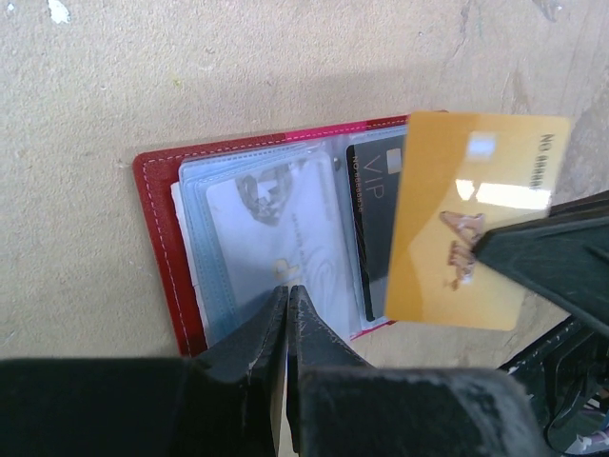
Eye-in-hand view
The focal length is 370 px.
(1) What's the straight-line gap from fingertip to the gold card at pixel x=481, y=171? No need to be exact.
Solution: 8 centimeters.
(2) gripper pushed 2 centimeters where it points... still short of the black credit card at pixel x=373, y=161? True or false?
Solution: True.
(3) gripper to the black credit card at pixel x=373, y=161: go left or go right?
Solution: Right.
